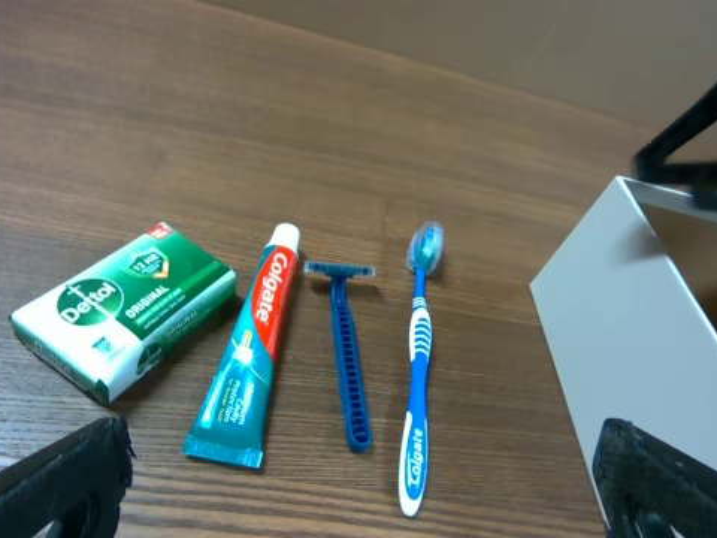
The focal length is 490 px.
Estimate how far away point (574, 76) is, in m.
0.606
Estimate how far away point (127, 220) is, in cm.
29.4
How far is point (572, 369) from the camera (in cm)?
29.4
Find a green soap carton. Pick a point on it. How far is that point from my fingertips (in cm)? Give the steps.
Where the fingertips would meet: pixel (360, 442), depth ≈ 9.5 cm
Green soap carton: pixel (103, 326), depth ≈ 21.4 cm
Forward = object depth - fingertip depth = 21.4 - 9.5 = 11.9 cm
Right of the fingertips ≈ -11.5 cm
Down from the fingertips ≈ -0.9 cm
Straight-line distance = √(forward² + right² + down²) = √(11.9² + (-11.5)² + (-0.9)²) = 16.6 cm
